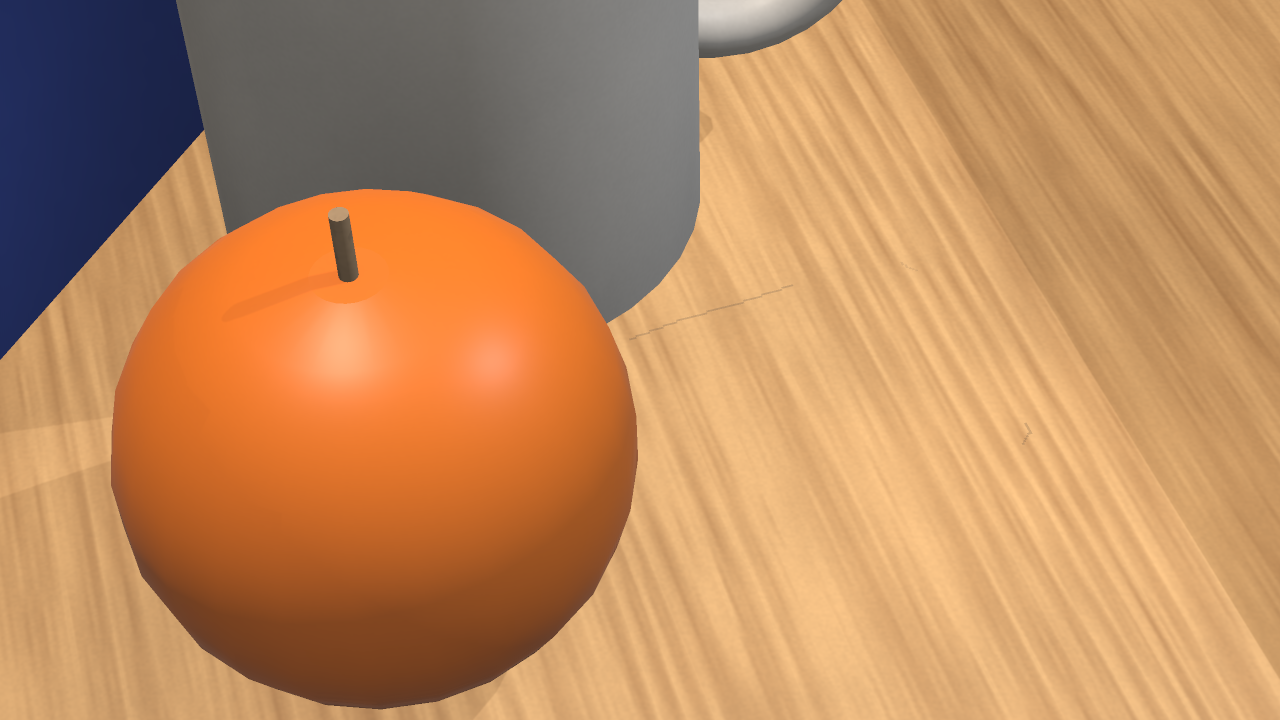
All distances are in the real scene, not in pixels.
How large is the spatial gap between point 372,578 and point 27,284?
0.12 metres

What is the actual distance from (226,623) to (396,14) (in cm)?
8.5

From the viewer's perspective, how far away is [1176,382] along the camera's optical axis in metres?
0.35

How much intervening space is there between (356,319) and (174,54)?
0.12 m

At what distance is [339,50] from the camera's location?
31.0 centimetres

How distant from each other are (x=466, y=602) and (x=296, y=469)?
0.03 m

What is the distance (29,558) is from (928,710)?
13.1 cm

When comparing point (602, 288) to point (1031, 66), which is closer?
point (602, 288)

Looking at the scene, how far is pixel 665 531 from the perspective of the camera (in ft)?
1.08

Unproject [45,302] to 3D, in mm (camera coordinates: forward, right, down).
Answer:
(364, -95, -9)

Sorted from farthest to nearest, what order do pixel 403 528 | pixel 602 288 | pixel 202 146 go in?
pixel 202 146
pixel 602 288
pixel 403 528

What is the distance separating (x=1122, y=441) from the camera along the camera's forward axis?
33.9 cm

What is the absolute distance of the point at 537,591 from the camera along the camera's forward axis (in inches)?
11.05

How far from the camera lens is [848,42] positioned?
406 mm

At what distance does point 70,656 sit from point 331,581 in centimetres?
6.6

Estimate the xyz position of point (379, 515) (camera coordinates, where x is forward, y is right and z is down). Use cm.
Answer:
(26.7, -3.1, 1.8)

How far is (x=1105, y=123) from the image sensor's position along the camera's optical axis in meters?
0.39

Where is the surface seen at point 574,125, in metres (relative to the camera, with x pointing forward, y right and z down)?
(0.326, -0.009, -0.034)

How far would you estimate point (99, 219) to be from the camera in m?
0.37

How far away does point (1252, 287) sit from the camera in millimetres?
361

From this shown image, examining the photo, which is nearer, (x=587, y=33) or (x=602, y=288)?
(x=587, y=33)

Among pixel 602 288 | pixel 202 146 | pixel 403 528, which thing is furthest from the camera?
pixel 202 146
